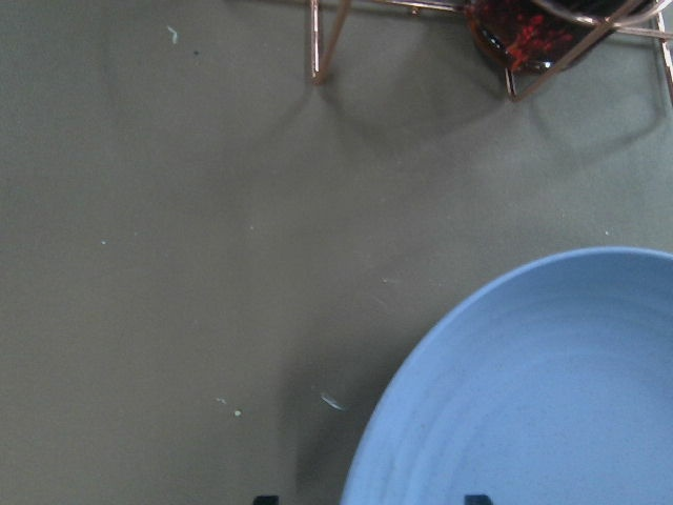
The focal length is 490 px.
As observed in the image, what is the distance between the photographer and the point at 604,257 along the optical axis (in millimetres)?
182

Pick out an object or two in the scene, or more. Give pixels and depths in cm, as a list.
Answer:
- blue plate (547, 400): 19.5 cm

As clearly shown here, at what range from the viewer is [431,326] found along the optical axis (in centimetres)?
19.3

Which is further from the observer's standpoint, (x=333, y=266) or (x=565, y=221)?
(x=565, y=221)

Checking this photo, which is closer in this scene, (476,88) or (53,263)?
(53,263)

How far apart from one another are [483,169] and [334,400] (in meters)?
0.12

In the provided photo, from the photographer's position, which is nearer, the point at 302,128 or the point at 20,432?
the point at 20,432

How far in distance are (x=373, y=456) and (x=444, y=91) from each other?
153mm

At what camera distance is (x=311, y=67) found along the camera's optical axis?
8.05 inches

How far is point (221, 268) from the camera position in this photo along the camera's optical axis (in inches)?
7.15

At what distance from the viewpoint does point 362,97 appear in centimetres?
20.7

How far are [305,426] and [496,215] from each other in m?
0.12

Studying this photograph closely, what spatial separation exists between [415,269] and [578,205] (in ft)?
0.27

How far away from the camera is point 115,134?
0.602ft

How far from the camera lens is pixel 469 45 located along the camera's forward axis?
22.2cm

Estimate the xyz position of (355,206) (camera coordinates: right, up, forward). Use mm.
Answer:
(8, 20, 197)

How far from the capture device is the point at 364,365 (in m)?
0.18

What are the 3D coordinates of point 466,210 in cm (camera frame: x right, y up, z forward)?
(5.4, 1.9, 20.6)
